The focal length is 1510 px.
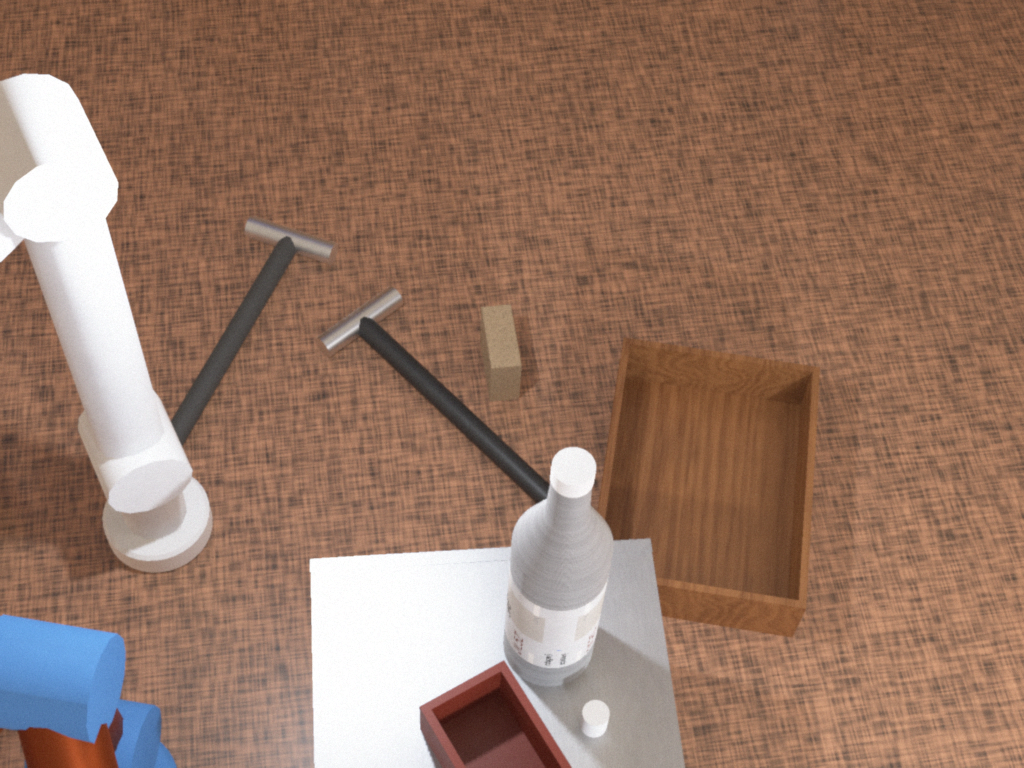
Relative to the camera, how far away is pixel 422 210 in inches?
72.95

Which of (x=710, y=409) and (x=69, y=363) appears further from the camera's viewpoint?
(x=710, y=409)

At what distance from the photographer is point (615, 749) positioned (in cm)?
123.0

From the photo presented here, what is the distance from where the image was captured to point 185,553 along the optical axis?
156.1cm

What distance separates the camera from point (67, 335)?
1.258m

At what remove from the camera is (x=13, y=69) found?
1.955 m

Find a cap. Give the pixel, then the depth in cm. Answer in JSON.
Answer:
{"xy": [594, 718], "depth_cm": 121.7}

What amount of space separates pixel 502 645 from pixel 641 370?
1.694 feet

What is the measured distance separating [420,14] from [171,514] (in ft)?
2.744

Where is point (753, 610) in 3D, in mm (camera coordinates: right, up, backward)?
(243, -228, -1525)

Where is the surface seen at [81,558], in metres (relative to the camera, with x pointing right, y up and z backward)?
(-0.450, -0.182, -1.580)

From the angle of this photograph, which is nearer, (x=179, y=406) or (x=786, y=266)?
(x=179, y=406)

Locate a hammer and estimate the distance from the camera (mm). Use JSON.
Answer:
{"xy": [249, 311], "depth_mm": 1731}

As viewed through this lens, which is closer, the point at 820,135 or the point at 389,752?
the point at 389,752

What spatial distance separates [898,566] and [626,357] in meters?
0.366

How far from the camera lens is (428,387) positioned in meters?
1.684

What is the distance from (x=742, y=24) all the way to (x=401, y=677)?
115.3 centimetres

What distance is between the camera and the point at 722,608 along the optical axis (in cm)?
153.2

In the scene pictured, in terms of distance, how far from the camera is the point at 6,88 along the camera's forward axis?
1.098 meters
